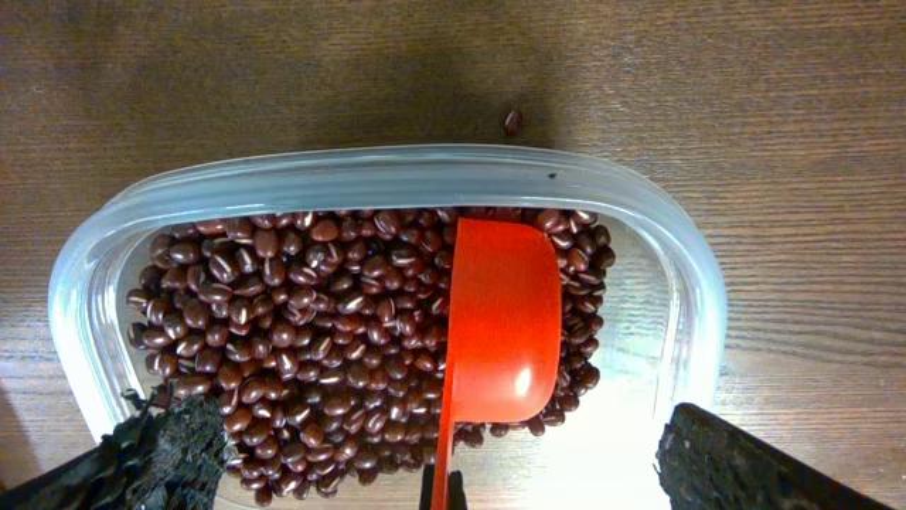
does the tool need to go right to center on the bright orange-red plastic scoop located at (504, 288)
[A] No
[B] Yes

[B] Yes

Would the bright orange-red plastic scoop located at (504, 288) remain out ahead of the end effector after it moves 6.6 centimeters forward?
[A] No
[B] Yes

[A] No

Teleop question: on the wrist feed, do I drive up or down to aim at the bright orange-red plastic scoop located at (504, 288)?
[A] up
[B] down

[A] up

